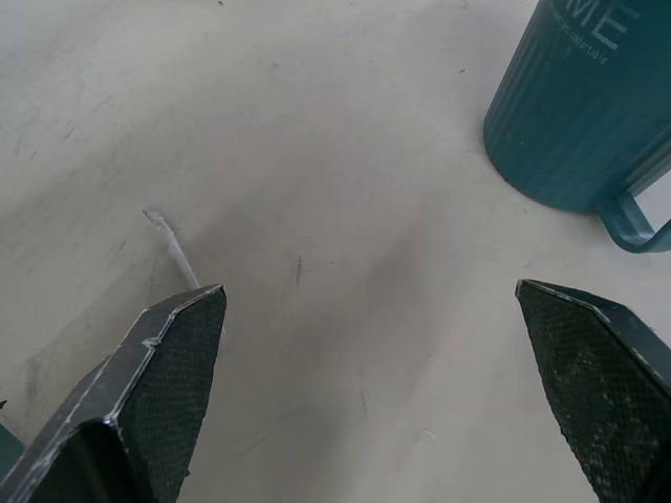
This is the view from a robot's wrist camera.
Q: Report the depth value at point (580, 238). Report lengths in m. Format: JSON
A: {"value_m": 0.158}
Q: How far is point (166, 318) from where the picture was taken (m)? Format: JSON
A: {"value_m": 0.073}
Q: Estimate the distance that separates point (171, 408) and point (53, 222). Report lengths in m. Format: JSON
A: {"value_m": 0.102}
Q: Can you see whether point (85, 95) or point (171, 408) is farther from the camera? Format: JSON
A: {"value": "point (85, 95)"}
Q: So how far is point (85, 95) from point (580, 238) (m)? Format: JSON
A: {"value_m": 0.205}
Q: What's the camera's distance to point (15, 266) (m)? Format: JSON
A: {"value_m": 0.128}
